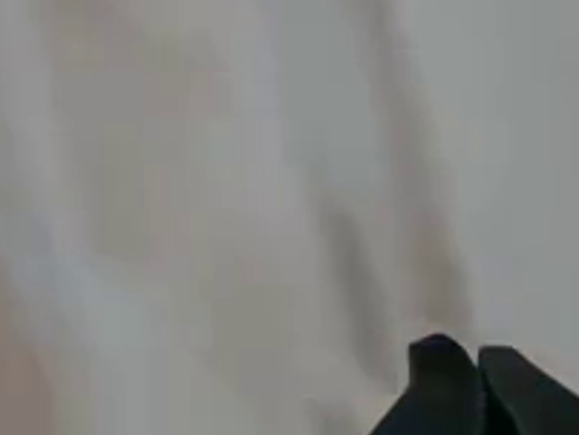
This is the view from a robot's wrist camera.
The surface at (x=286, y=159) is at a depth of 8.7 inches.
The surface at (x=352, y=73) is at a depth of 8.7 inches.
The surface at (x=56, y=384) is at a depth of 8.9 inches.
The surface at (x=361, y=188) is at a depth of 8.7 inches.
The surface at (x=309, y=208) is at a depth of 8.7 inches.
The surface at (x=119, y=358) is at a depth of 8.8 inches.
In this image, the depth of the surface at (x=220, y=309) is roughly 8.7 inches.
